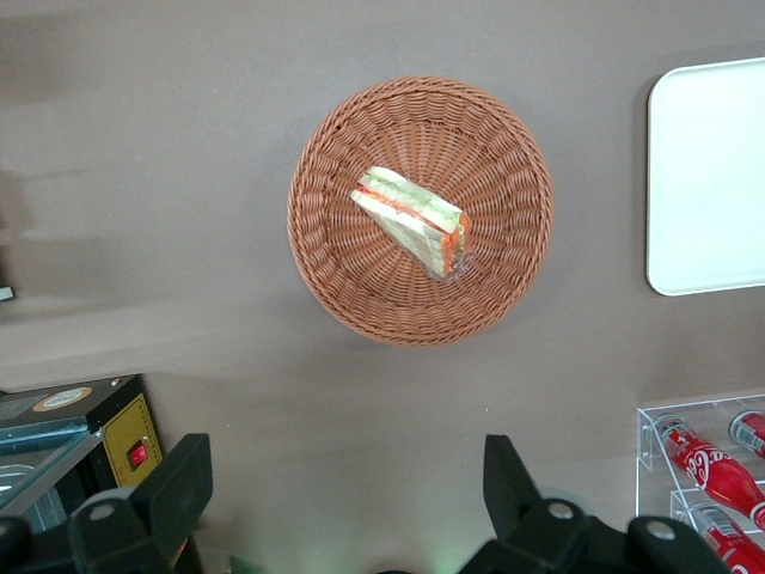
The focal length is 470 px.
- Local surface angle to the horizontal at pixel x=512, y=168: 58 degrees
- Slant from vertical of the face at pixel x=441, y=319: 35 degrees
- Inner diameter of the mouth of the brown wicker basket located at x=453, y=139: 27 centimetres
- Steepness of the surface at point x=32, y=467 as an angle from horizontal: 89 degrees
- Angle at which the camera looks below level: 78 degrees
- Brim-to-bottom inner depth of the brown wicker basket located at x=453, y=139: 5 centimetres
